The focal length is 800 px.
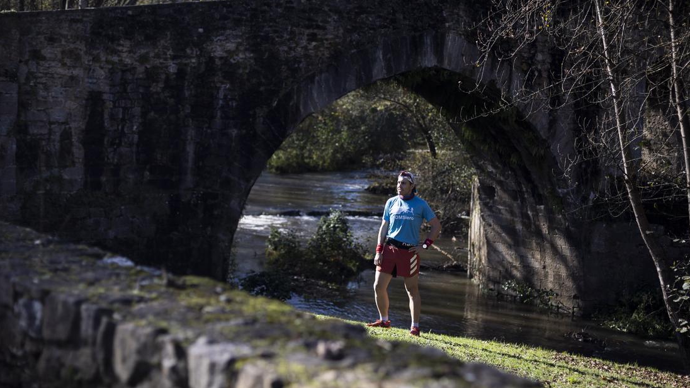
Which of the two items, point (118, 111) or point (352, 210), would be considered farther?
point (352, 210)

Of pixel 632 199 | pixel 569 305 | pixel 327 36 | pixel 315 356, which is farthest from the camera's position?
pixel 569 305

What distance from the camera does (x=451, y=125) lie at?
14.2 metres

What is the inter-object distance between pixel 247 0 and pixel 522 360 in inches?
221

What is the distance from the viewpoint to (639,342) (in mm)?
12054

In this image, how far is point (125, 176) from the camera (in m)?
10.2

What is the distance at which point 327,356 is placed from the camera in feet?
8.22

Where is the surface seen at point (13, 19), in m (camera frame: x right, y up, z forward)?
(-3.84, 2.02, 9.31)

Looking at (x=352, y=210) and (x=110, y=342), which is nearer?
(x=110, y=342)

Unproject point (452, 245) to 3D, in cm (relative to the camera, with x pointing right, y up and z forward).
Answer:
(254, -121, 1896)

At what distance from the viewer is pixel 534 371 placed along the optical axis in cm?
752

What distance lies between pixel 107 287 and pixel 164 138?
7.33 m

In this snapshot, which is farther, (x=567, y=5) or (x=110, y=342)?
(x=567, y=5)

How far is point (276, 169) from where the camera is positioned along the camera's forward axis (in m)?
30.6

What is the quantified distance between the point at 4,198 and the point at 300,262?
683 centimetres

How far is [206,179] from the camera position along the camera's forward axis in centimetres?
1060

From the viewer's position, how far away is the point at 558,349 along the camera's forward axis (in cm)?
1117

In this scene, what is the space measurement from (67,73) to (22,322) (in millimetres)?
7048

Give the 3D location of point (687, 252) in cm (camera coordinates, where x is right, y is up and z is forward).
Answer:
(527, -91, 1233)

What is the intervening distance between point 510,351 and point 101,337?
6.69 metres

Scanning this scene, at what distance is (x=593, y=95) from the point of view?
12.3 meters

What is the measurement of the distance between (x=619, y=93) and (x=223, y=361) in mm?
6841

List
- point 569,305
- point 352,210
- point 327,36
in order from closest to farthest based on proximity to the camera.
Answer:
point 327,36 → point 569,305 → point 352,210
